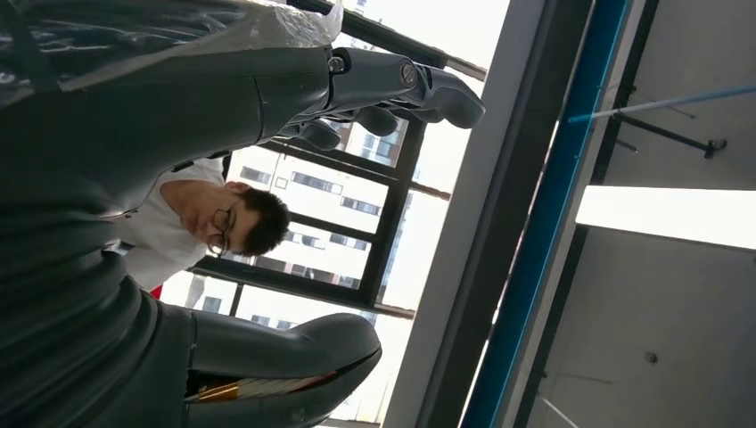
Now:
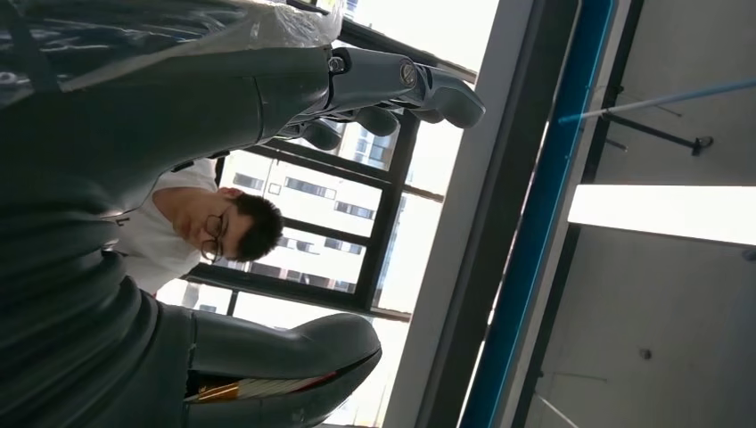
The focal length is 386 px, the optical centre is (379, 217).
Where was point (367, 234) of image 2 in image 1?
[373, 231]
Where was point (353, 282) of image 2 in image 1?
[358, 277]
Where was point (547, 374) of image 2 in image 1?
[551, 375]
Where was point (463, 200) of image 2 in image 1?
[469, 200]
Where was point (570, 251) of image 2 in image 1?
[576, 252]
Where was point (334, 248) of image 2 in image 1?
[339, 243]
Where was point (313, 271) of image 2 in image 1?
[318, 266]
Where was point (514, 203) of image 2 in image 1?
[521, 203]
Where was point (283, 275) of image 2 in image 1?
[287, 269]
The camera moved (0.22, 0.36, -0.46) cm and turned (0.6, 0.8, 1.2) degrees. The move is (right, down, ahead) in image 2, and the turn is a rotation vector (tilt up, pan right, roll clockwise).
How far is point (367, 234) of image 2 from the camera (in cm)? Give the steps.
In image 1: (373, 231)
Lens distortion: small
Corrected for the turn = (373, 231) rotated by (-0.6, -0.8, -1.2) degrees = (368, 235)
Disparity in x = 368 - 367 = 1 px, too small to triangulate
Estimated depth ≈ 236.6 cm
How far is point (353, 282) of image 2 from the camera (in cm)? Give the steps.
In image 1: (358, 277)
Lens distortion: small
Corrected for the turn = (358, 277) rotated by (-0.6, -0.8, -1.2) degrees = (354, 282)
Disparity in x = 354 - 353 = 1 px, too small to triangulate
Estimated depth ≈ 236.9 cm
